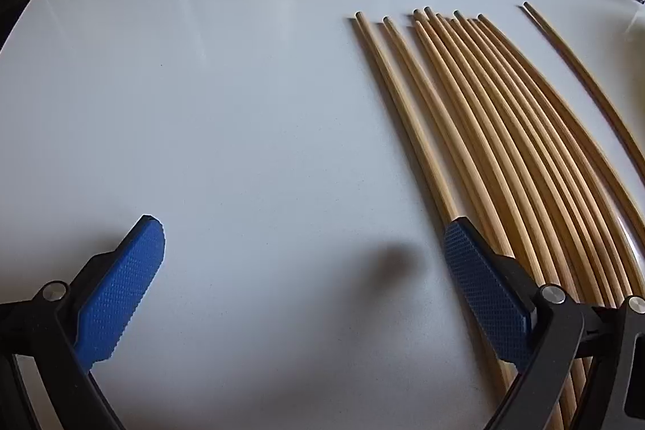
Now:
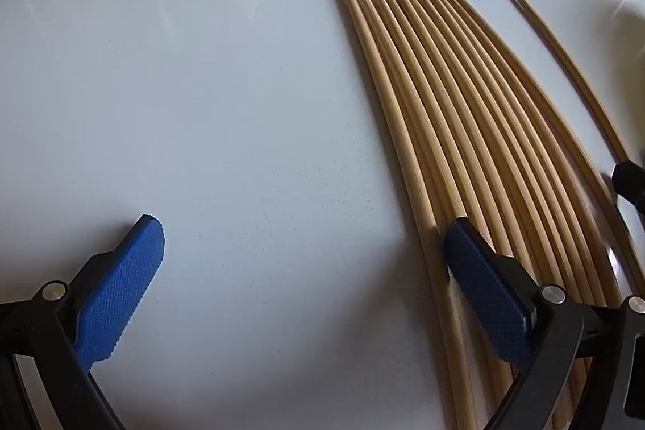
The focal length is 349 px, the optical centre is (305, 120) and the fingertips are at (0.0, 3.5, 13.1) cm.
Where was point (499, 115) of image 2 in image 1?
[526, 128]
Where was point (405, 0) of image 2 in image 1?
[440, 27]
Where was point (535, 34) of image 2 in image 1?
[557, 54]
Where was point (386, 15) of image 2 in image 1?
[424, 40]
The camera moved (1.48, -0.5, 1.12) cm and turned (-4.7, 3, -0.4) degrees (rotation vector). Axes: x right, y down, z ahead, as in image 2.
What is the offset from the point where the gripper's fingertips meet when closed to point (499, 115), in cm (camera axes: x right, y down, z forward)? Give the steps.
In image 1: (526, 128)
Lens distortion: too large to triangulate
Estimated depth ≈ 13.9 cm
Right of the camera ≈ 8.7 cm
Down from the camera ≈ -0.2 cm
From the fingertips = (right, down, depth) − fingertips = (8.7, -0.2, 13.9) − (0.0, 3.5, 13.1) = (8.7, -3.7, 0.8) cm
Would the fingertips close on that exact spot? no
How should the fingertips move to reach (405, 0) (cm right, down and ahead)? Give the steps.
In image 1: (440, 27)
Lens distortion: too large to triangulate
Estimated depth ≈ 17.7 cm
Right of the camera ≈ 5.5 cm
Down from the camera ≈ -6.5 cm
From the fingertips = (right, down, depth) − fingertips = (5.5, -6.5, 17.7) − (0.0, 3.5, 13.1) = (5.5, -10.0, 4.6) cm
Would the fingertips close on that exact spot? no
